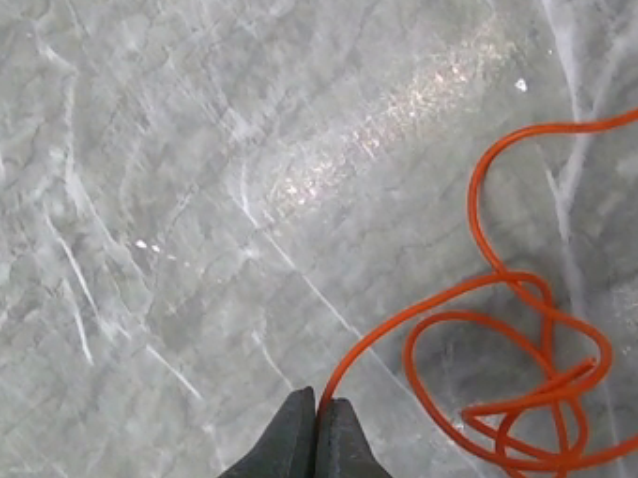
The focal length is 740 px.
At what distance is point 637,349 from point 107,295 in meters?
0.13

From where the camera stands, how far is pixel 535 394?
0.17m

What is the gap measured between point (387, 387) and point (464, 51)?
79mm

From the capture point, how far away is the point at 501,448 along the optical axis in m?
0.17

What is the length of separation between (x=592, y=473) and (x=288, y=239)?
92mm

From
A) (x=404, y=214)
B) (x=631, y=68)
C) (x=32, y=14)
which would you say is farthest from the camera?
(x=32, y=14)

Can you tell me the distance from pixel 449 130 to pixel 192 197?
66 millimetres

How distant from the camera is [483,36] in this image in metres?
0.16

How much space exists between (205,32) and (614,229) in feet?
0.34

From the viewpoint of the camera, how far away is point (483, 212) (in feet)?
0.54

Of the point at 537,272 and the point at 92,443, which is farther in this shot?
the point at 92,443

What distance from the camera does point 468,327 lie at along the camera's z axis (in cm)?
16.9

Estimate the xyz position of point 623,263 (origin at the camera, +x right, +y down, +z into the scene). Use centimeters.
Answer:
(6.6, 0.5, 15.6)

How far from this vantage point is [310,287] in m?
0.18

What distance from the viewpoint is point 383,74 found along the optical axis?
0.545 ft

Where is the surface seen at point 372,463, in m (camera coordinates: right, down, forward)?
(0.008, 0.032, 0.102)

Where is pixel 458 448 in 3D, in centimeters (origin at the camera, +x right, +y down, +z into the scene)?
(3.4, 5.2, 17.5)

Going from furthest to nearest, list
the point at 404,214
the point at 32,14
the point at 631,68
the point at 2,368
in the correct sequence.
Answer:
the point at 2,368 → the point at 32,14 → the point at 404,214 → the point at 631,68

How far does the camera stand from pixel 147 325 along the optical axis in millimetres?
197

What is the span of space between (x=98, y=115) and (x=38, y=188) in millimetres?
28

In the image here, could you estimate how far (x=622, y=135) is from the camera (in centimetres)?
15.2

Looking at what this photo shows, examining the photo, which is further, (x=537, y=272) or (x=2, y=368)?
(x=2, y=368)
